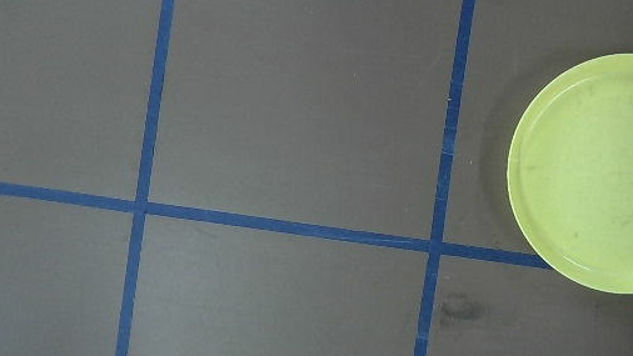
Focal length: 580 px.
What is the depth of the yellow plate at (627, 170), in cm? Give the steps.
Real span: about 18.5 cm
Edge pixels: (628, 54), (628, 292)
Span in pixels = 292 - 54 = 238 px
Depth = focal length * real span / span in pixels = 580 * 18.5 / 238 = 45.1 cm
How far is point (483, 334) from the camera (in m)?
0.47
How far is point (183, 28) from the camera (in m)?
0.47
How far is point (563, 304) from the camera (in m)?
0.47
